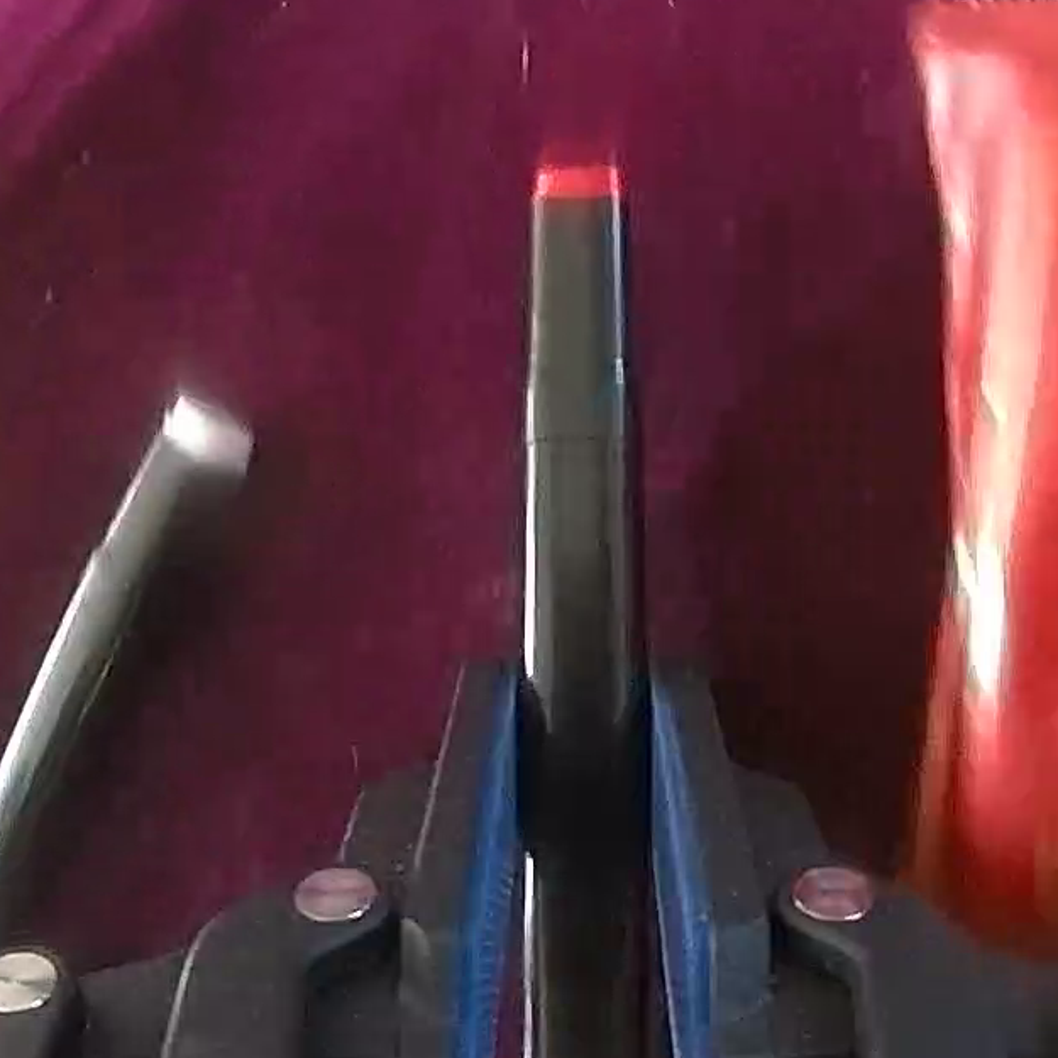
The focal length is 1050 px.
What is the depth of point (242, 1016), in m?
0.061
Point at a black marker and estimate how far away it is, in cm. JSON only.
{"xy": [574, 681], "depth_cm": 10.5}
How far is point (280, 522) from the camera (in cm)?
16.6
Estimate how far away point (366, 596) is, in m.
0.156
